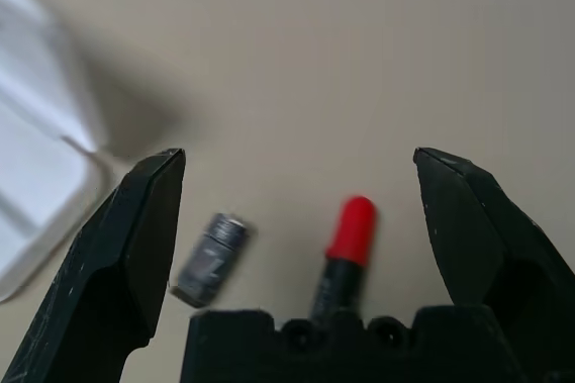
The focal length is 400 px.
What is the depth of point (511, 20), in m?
0.250
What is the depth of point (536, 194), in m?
0.200
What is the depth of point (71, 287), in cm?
6.9
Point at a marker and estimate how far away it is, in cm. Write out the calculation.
Position in the image: (348, 254)
Edges: (325, 256), (366, 266)
Size in the image = sqrt((366 - 325)**2 + (266 - 256)**2) = 42 px
Physical size ~ 1.9 cm
Distance = focal length * physical size / size in the image = 400 * 1.9 / 42 = 18.1 cm
